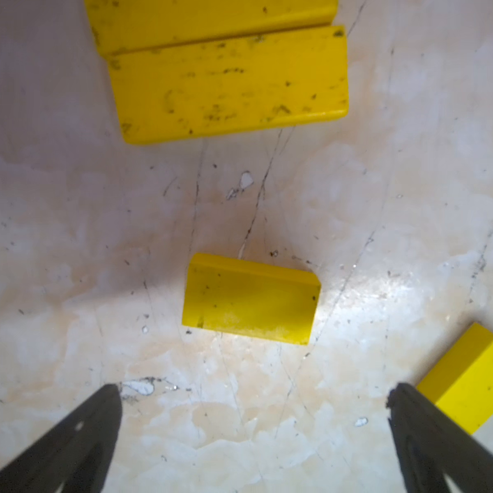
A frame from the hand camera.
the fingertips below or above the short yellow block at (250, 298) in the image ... below
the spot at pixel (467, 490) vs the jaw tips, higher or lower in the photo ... lower
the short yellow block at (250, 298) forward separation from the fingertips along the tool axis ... 0.04 metres
